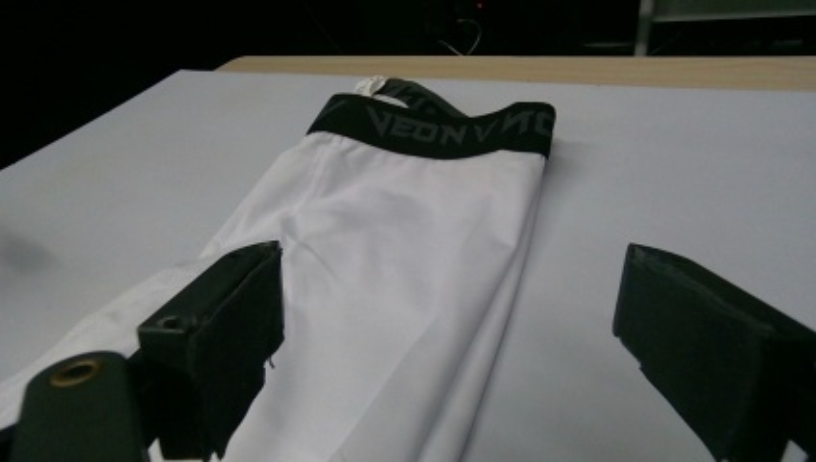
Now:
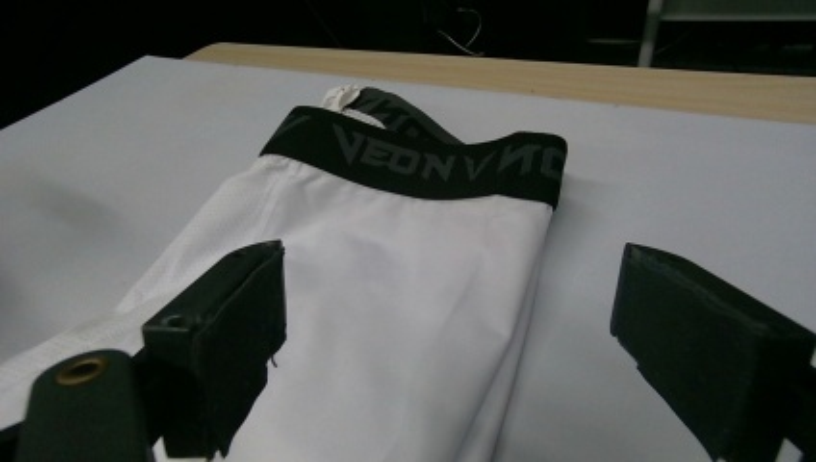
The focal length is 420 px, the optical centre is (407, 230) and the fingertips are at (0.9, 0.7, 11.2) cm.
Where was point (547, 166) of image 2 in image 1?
[540, 126]
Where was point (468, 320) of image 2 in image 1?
[482, 239]
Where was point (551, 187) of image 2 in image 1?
[543, 142]
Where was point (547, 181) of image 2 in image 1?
[540, 137]
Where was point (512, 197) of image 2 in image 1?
[513, 150]
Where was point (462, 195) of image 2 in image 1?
[473, 153]
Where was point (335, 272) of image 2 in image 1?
[374, 218]
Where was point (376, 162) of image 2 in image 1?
[402, 134]
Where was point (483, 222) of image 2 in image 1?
[491, 171]
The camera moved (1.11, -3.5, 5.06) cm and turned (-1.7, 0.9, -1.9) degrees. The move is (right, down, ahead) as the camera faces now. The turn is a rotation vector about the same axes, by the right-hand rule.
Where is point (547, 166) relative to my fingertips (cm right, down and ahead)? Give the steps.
In image 1: (540, 126)
Lens distortion: small
Corrected for the turn = (540, 126) rotated by (1.7, -0.9, 1.9) degrees = (537, 118)
Shift in y = 118 - 166 = -48 px
Pixels from centre = 118 - 230 = -112 px
Depth = (focal length * move down - pixels from centre * move ahead) / shift = (420 * (-3.5) - (-112) * 5.06) / (-48) = (-1470 - (-566.72)) / (-48) = -903.28 / (-48) = 18.8 cm
Right of the camera = (x - centre x) * depth / focal length = (547 - 407) * 18.8 / 420 = 6.3 cm
Down from the camera = (y - centre y) * depth / focal length = (166 - 230) * 18.8 / 420 = -2.9 cm
From the fingertips = (right, down, depth) - fingertips = (6.3, -2.9, 18.8) - (0.9, 0.7, 11.2) = (5.4, -3.6, 7.6) cm
Between the fingers? no
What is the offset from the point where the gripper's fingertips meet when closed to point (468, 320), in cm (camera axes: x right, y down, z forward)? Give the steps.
In image 1: (482, 239)
Lens distortion: small
Corrected for the turn = (482, 239) rotated by (1.7, -0.9, 1.9) degrees = (475, 229)
Shift in y = 229 - 320 = -91 px
Pixels from centre = 229 - 230 = -1 px
Depth = (focal length * move down - pixels from centre * move ahead) / shift = (420 * (-3.5) - (-1) * 5.06) / (-91) = (-1470 - (-5.06)) / (-91) = -1464.94 / (-91) = 16.1 cm
Right of the camera = (x - centre x) * depth / focal length = (468 - 407) * 16.1 / 420 = 2.3 cm
Down from the camera = (y - centre y) * depth / focal length = (320 - 230) * 16.1 / 420 = 3.5 cm
From the fingertips = (right, down, depth) - fingertips = (2.3, 3.5, 16.1) - (0.9, 0.7, 11.2) = (1.4, 2.8, 4.9) cm
Between the fingers? no
